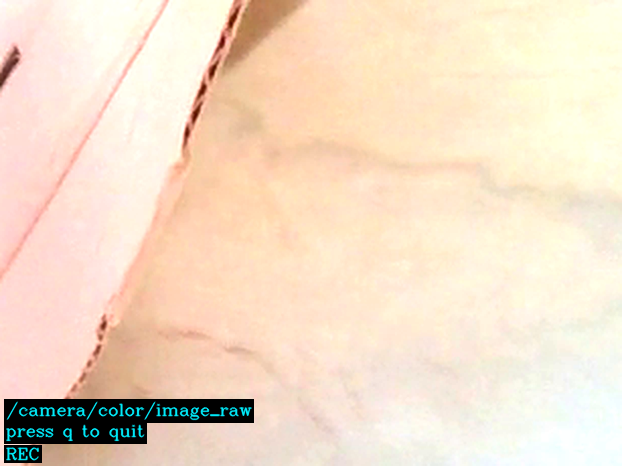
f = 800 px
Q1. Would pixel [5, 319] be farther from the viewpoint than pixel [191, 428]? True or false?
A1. True.

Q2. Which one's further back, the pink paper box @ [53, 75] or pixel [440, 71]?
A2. pink paper box @ [53, 75]

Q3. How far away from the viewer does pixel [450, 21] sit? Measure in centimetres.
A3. 9

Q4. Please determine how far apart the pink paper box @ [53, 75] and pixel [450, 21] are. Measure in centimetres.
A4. 7

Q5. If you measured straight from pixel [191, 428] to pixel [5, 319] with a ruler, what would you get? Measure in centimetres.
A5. 4

